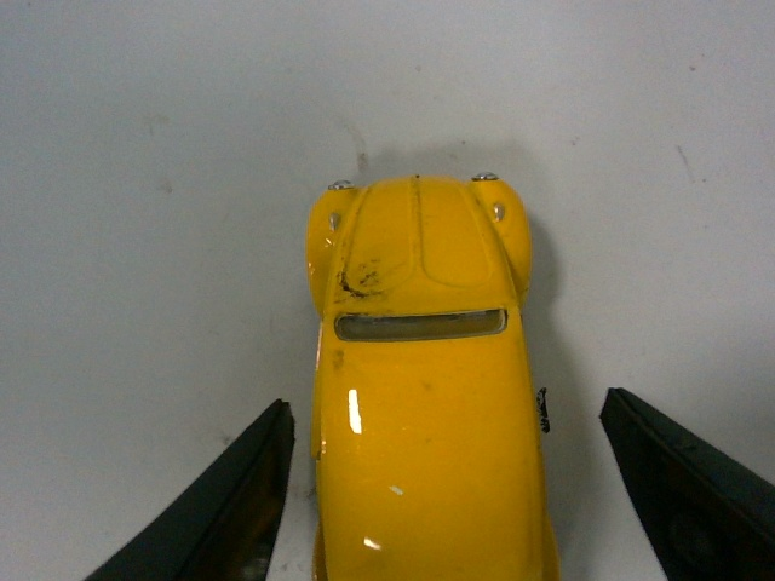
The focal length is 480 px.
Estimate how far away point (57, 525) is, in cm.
10.7
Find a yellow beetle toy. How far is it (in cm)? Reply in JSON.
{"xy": [423, 351], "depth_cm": 8.4}
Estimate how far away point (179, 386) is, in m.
0.113
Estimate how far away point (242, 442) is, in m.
0.084
